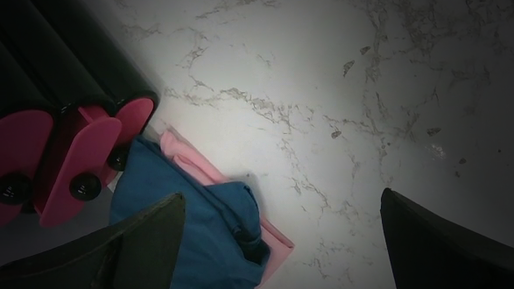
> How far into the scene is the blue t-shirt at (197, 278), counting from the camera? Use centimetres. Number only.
40.3
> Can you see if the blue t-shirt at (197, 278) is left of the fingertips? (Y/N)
Y
